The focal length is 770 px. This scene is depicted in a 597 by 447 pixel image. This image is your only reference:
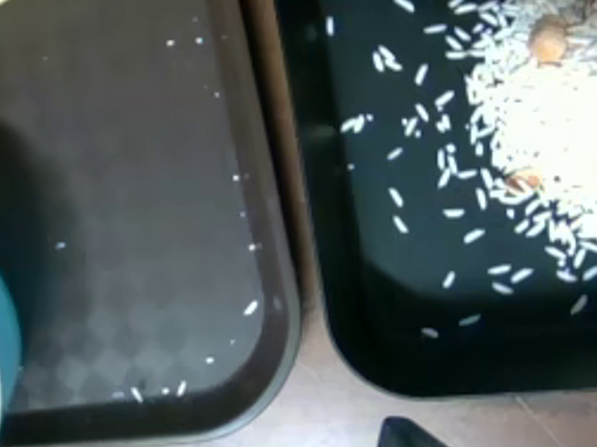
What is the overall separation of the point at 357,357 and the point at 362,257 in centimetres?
3.5

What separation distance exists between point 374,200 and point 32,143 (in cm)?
13.2

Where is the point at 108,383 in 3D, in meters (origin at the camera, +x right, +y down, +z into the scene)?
(-0.073, 0.062, 0.292)

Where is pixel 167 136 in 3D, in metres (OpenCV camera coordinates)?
(-0.048, -0.032, 0.282)

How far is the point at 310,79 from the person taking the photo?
0.883ft

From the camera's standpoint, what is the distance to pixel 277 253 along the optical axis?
0.906 feet

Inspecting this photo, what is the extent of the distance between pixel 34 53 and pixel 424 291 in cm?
16.9

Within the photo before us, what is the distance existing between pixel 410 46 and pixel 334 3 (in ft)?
0.097

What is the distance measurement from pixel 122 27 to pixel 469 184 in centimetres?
13.4

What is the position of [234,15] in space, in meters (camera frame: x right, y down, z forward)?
(-0.023, -0.074, 0.274)

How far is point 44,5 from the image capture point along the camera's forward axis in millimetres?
287

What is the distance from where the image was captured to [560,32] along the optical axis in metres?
0.261

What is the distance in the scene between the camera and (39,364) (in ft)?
0.972

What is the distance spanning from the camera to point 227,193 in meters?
0.280

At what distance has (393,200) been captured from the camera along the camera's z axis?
27.3 centimetres

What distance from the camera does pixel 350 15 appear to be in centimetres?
27.1

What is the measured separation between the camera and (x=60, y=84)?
28.8 cm

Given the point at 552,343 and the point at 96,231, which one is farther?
the point at 96,231

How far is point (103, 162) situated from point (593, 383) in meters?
0.174

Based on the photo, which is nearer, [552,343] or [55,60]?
[552,343]
